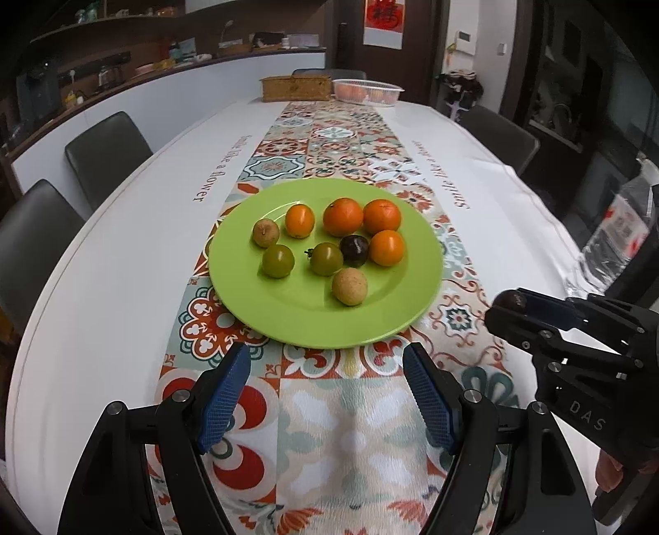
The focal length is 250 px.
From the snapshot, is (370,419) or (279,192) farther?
(279,192)

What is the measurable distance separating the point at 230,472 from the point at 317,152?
451 mm

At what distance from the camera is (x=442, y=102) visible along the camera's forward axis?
1573mm

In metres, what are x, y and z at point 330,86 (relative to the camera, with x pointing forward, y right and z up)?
(0.714, 0.014, 0.693)

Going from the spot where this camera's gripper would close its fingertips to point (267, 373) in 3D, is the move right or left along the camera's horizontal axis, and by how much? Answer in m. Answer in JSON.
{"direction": "left", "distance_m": 0.041}

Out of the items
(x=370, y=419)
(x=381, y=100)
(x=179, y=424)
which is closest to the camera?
(x=179, y=424)

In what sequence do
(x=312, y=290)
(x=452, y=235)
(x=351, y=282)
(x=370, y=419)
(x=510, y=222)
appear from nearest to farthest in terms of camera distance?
(x=370, y=419)
(x=351, y=282)
(x=312, y=290)
(x=452, y=235)
(x=510, y=222)

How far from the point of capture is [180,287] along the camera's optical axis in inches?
8.32

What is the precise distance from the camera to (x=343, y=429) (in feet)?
0.47

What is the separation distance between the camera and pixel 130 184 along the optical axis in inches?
14.20

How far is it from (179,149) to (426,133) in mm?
609

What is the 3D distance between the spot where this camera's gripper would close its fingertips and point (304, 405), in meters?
0.06

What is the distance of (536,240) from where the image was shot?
283mm

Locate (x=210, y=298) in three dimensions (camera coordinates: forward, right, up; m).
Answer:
(0.206, -0.102, -0.016)

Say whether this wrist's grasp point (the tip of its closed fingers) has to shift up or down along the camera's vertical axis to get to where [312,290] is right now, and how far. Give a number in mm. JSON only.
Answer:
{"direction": "up", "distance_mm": 26}

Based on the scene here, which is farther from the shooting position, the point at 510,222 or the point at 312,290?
the point at 510,222

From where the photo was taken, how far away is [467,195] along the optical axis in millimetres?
338

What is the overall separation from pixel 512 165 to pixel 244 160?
0.62 meters

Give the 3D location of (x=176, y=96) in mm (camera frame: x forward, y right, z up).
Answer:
(997, -878, 1072)

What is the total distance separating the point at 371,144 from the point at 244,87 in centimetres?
158.1

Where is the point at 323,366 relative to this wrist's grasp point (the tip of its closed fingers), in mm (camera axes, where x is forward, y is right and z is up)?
(41, -2, -27)

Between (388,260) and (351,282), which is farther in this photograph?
(388,260)

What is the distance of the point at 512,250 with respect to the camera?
264mm

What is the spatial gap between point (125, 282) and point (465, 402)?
0.31 meters

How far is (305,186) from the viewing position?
287mm

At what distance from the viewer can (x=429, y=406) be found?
82 millimetres

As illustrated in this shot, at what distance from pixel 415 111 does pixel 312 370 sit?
93.8 centimetres
